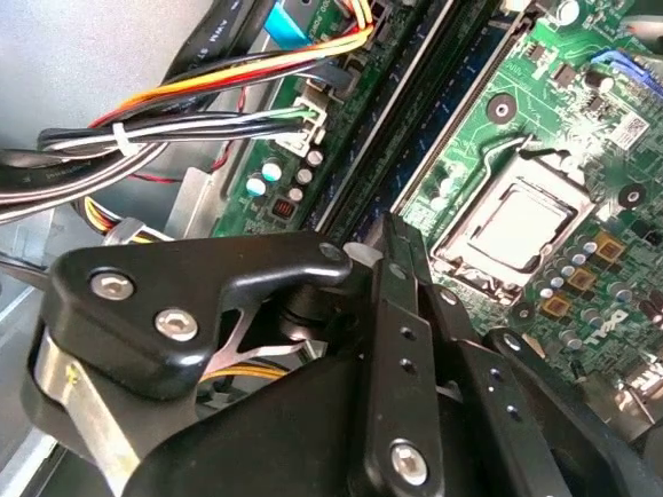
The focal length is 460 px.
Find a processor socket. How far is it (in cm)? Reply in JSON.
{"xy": [520, 217], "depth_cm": 19.9}
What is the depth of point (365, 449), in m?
0.063
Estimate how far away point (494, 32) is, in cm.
15.2
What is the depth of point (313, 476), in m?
0.064
